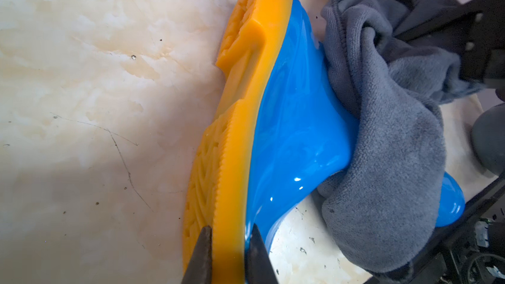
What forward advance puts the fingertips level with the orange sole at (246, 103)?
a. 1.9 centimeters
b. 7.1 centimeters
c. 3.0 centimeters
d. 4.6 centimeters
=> c
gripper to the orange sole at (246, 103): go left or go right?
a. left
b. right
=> b
